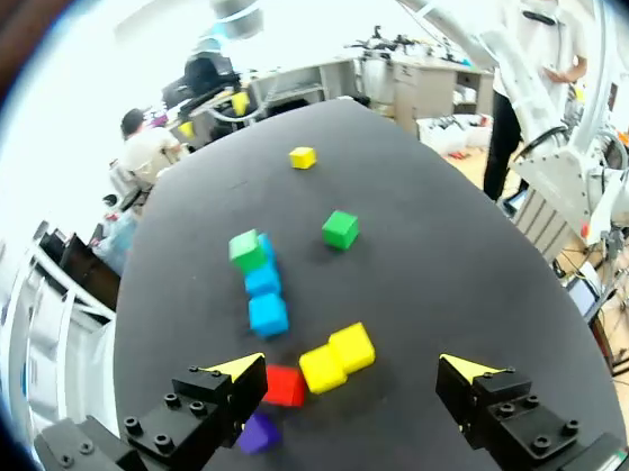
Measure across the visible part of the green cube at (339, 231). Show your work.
True size ≈ 4.3 cm
Edge pixels: (334, 247), (346, 213)
Size in pixels = √((346 − 334)² + (247 − 213)²) = 36 px
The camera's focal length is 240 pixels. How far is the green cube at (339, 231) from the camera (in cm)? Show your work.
Depth = focal length × true size ÷ size in pixels = 240 × 4.3 ÷ 36 = 28.7 cm
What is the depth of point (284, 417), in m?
0.190
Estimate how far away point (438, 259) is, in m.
0.268
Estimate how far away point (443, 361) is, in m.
0.097
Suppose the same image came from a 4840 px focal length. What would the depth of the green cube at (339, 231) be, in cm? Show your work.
Depth = focal length × true size ÷ size in pixels = 4840 × 4.3 ÷ 36 = 578.1 cm
